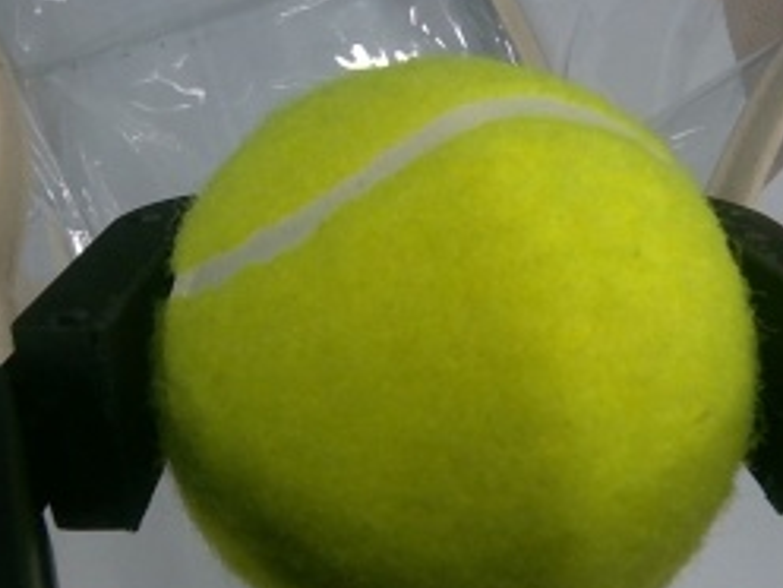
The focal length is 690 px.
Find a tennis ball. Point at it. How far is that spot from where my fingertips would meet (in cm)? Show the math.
Where the fingertips would meet: pixel (437, 308), depth ~ 11.2 cm
Tennis ball: pixel (456, 343), depth ~ 6.5 cm
Ahead = object depth - fingertip depth = 6.5 - 11.2 = -4.7 cm
Right of the fingertips ~ -0.2 cm
Down from the fingertips ~ 0.0 cm
Distance = sqrt(ahead**2 + right**2 + down**2) = sqrt((-4.7)**2 + (-0.2)**2 + 0.0**2) = 4.7 cm
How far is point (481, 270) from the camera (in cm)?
6.7
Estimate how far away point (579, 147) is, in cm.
7.4
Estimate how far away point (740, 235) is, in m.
0.093
